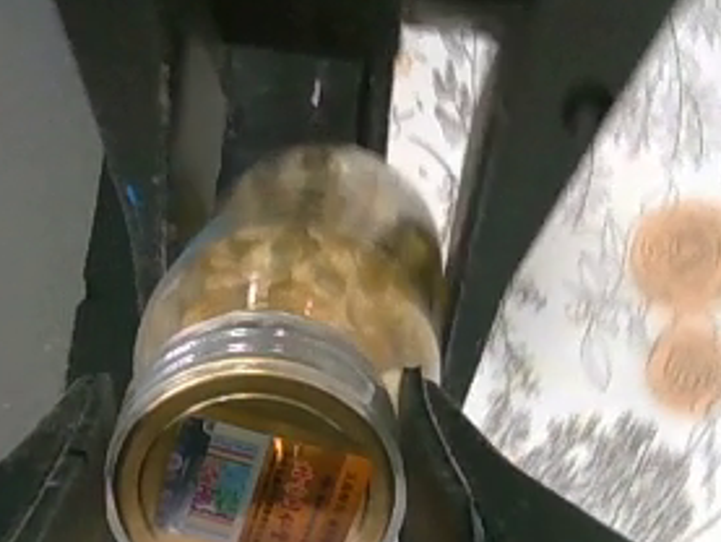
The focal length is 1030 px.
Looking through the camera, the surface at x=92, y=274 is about 43.9 centimetres away.
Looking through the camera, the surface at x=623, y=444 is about 35.9 centimetres away.
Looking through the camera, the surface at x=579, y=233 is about 38.4 centimetres away.
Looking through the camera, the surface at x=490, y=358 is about 38.0 centimetres away.
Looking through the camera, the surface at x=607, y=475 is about 35.7 centimetres away.
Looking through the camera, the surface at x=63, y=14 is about 16.1 centimetres away.
